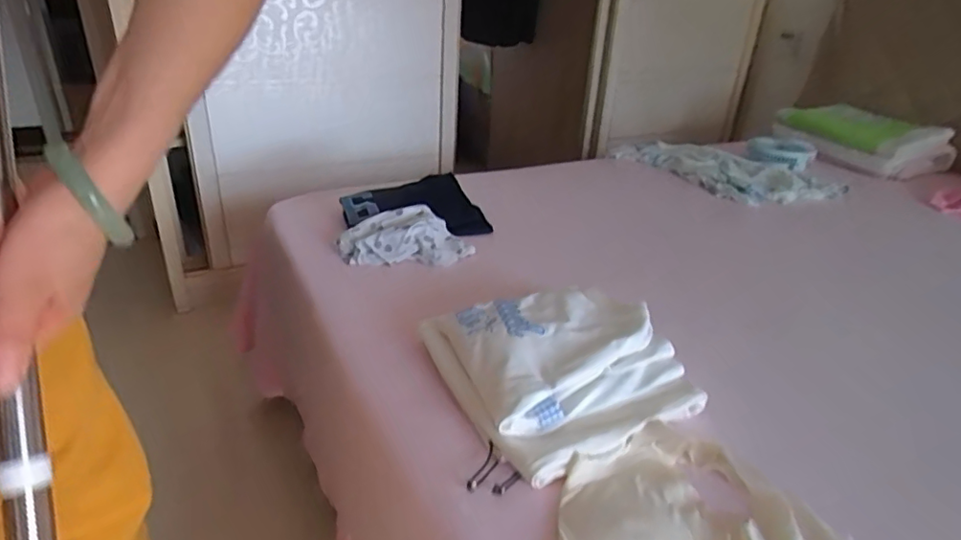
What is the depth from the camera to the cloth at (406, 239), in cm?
101.1
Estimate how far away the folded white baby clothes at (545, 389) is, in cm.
68.9
